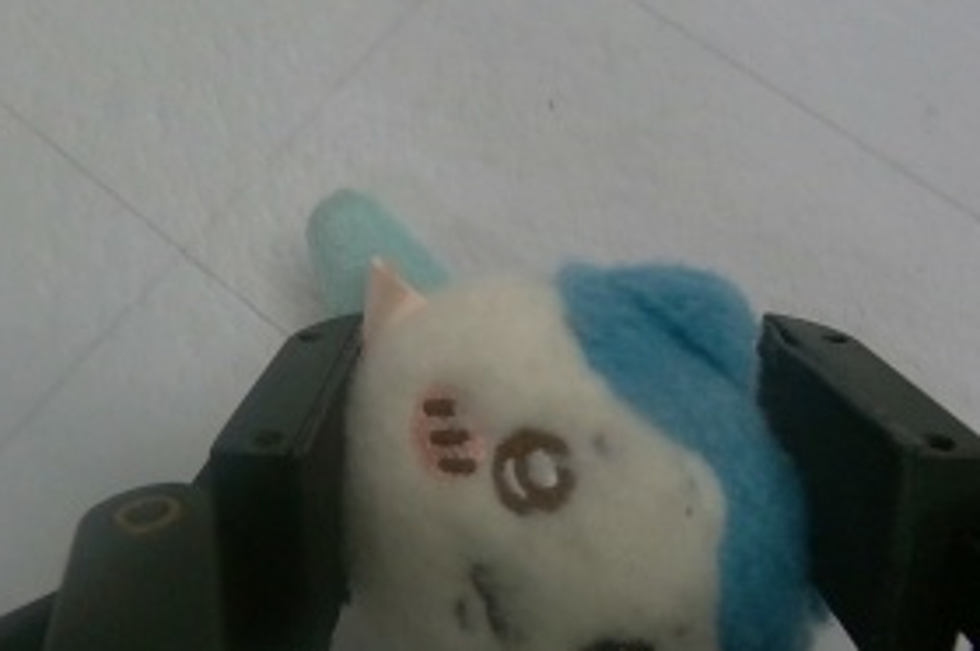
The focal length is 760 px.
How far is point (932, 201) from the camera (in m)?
0.140
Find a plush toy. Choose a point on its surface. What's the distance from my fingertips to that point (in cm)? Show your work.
Where the fingertips would meet: pixel (555, 372), depth ~ 11.2 cm
Plush toy: pixel (586, 600), depth ~ 6.4 cm
Forward = object depth - fingertip depth = 6.4 - 11.2 = -4.8 cm
Right of the fingertips ~ -0.1 cm
Down from the fingertips ~ 1.7 cm
Distance = sqrt(forward**2 + right**2 + down**2) = sqrt((-4.8)**2 + (-0.1)**2 + 1.7**2) = 5.1 cm
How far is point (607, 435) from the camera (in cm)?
6.7
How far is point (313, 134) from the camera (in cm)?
14.3
